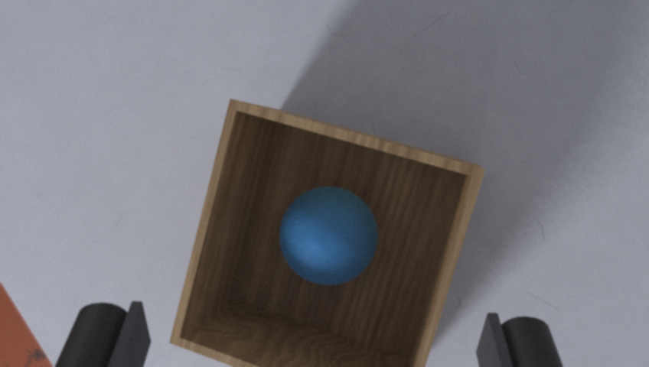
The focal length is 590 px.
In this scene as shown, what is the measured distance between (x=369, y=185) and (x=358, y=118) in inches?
1.17

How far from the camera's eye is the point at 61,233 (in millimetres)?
293

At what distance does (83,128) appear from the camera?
0.287 m

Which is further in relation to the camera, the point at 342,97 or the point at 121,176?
the point at 121,176

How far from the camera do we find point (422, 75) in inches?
9.89

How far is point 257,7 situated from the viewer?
265mm

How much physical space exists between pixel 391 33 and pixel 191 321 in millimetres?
144

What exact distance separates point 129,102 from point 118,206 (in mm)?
50

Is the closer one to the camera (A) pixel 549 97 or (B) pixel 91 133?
(A) pixel 549 97

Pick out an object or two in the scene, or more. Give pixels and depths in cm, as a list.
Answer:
- ball [328, 235]: 22.0 cm
- bin [292, 312]: 26.7 cm

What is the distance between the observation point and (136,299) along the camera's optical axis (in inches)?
11.27

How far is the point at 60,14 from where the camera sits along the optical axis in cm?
28.6

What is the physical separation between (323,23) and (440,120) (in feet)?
0.218

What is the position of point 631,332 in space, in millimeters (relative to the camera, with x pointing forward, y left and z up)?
(240, -124, -61)

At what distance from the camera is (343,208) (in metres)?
0.225

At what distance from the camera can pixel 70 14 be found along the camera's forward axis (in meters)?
0.285

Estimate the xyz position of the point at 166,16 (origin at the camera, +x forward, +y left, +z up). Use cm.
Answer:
(27.4, 7.3, 7.7)

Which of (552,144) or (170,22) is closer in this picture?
(552,144)
